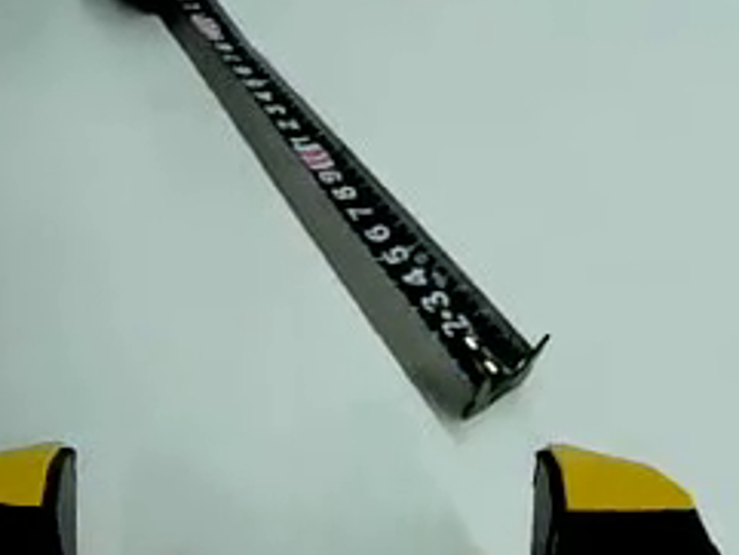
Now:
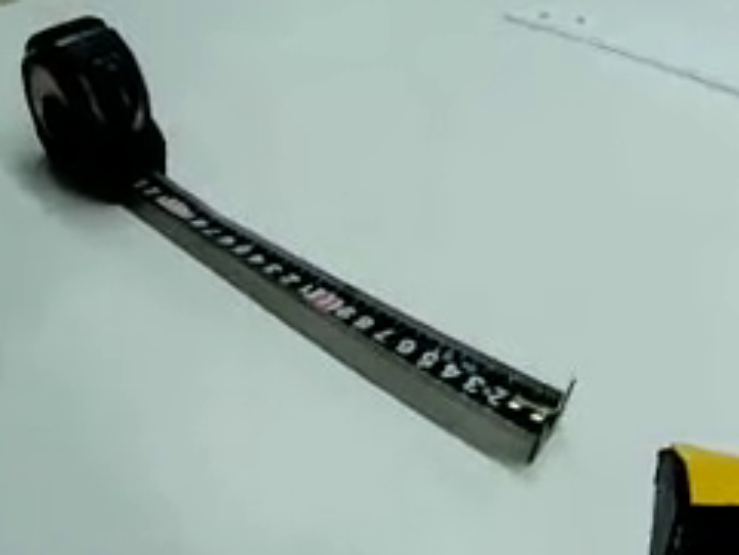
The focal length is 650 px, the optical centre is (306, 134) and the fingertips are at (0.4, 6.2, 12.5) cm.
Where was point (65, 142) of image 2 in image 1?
out of view
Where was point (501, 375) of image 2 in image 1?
[470, 301]
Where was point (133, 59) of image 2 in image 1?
out of view
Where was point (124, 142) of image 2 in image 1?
out of view
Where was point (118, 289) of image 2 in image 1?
[129, 101]
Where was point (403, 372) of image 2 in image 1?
[363, 262]
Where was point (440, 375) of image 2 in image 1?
[399, 278]
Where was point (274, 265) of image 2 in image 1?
[279, 106]
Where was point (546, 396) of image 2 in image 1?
[510, 345]
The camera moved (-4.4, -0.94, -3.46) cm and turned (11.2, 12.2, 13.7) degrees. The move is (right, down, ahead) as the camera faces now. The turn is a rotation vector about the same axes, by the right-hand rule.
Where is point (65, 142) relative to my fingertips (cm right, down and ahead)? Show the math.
In image 1: out of view, so can't triangulate
Estimated depth ~ 33.5 cm
Right of the camera ~ -13.0 cm
Down from the camera ~ 0.4 cm
From the fingertips = (right, down, depth) - fingertips = (-13.0, 0.4, 33.5) - (0.4, 6.2, 12.5) = (-13.4, -5.8, 21.0) cm
Between the fingers? no
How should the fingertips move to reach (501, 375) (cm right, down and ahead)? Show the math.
In image 1: (470, 301)
Lens distortion: too large to triangulate
Estimated depth ~ 20.6 cm
Right of the camera ~ 6.7 cm
Down from the camera ~ 8.3 cm
From the fingertips = (right, down, depth) - fingertips = (6.7, 8.3, 20.6) - (0.4, 6.2, 12.5) = (6.3, 2.1, 8.1) cm
Between the fingers? no
